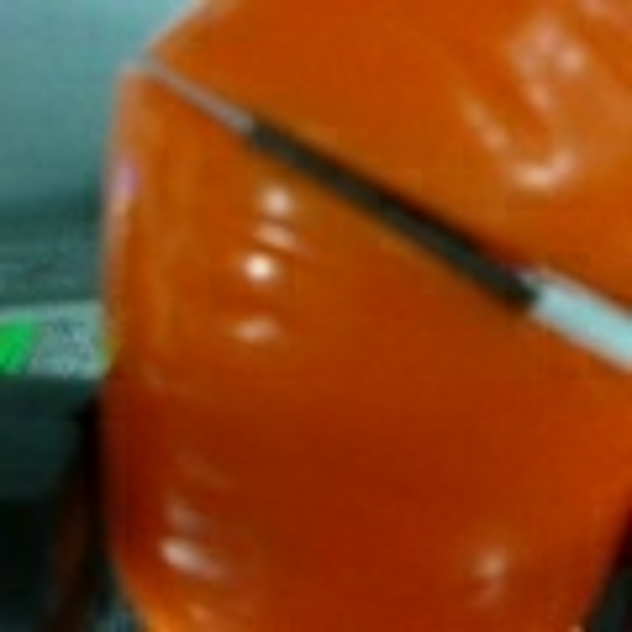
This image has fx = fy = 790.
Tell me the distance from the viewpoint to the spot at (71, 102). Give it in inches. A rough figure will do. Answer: 11
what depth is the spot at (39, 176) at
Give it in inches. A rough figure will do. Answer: 11
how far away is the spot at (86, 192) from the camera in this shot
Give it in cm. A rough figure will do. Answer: 29
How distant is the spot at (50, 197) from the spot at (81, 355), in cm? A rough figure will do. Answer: 9
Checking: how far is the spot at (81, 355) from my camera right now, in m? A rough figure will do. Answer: 0.22
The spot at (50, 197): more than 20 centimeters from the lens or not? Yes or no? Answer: yes
